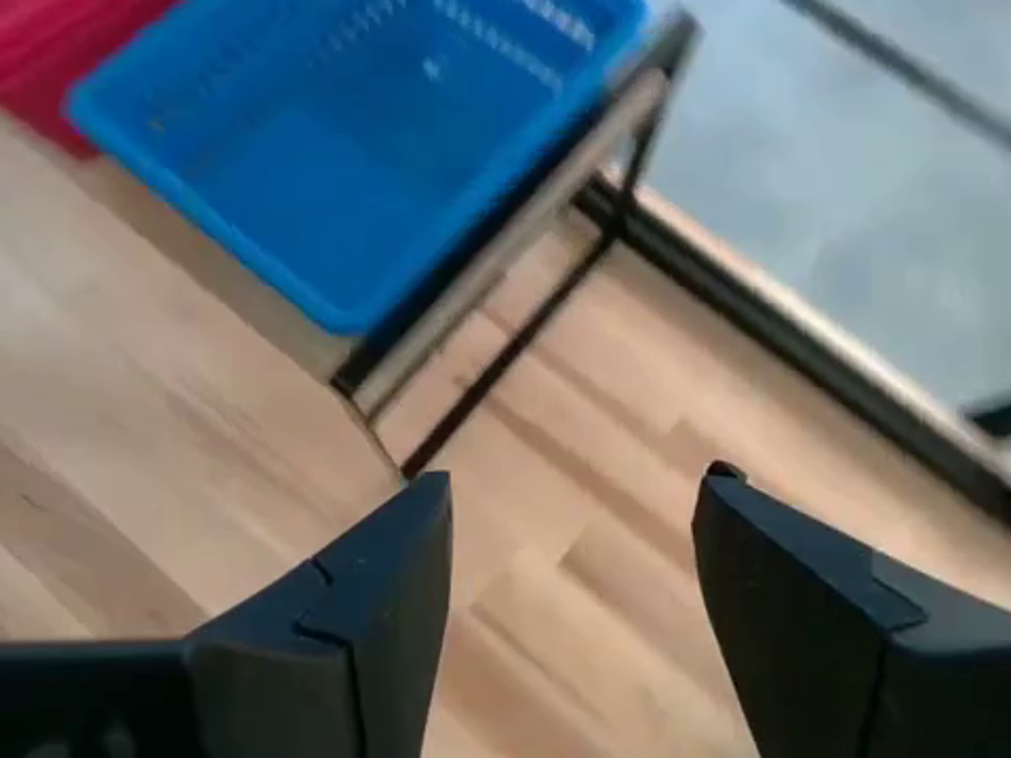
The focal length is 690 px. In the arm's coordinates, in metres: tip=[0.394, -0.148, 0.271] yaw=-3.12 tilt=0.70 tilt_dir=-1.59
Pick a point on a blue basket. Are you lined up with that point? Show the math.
Blue basket: at (335, 123)
Spot straight below the gripper: (517, 587)
Offset right in the picture ≈ -0.081 m
Offset up in the picture ≈ 0.171 m
Picture right, in the arm's axes = (cos(yaw), sin(yaw)) = (cos(-3.12), sin(-3.12)) = (-1.000, -0.022)
Picture up, in the arm's axes = (-sin(yaw), cos(yaw)) = (0.022, -1.000)
Move = offset right × picture right + offset up × picture up = -0.081 × (-1.000, -0.022) + 0.171 × (0.022, -1.000) = (0.085, -0.169) m
Target = tip + move = (0.394, -0.148) + (0.085, -0.169) = (0.479, -0.317) m
Length of the move = √(0.085² + (-0.169)²) = 0.189 m
Lined up (within 0.02 m)? 0.189 ≥ 0.02, so no
